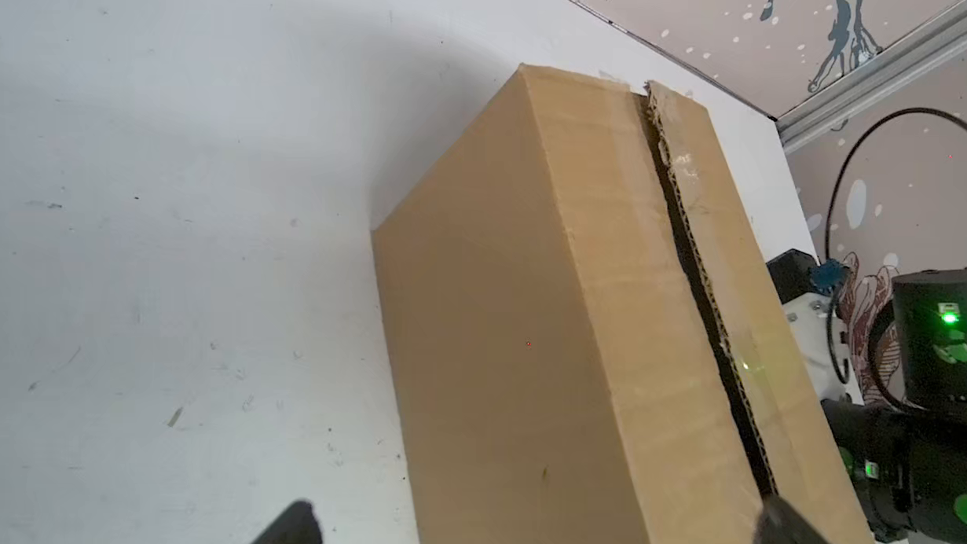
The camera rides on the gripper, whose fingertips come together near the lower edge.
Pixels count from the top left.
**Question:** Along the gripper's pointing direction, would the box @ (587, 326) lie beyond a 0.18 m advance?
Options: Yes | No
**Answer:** No

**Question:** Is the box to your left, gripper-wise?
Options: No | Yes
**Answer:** No

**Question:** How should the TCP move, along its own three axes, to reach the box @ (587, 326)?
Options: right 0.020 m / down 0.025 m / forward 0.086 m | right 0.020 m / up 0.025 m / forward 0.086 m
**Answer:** right 0.020 m / down 0.025 m / forward 0.086 m

